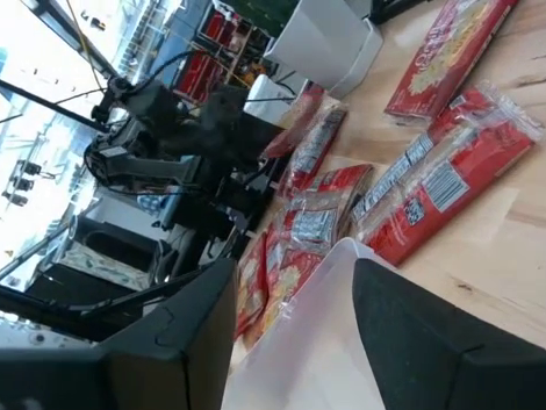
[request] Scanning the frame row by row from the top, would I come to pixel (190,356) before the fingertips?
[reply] No.
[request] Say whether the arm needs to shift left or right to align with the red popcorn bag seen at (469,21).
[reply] Right.
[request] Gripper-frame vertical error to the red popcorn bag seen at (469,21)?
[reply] 9.9 centimeters up.
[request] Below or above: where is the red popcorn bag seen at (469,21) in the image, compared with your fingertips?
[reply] Above.
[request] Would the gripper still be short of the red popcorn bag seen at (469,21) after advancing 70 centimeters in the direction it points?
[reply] No.
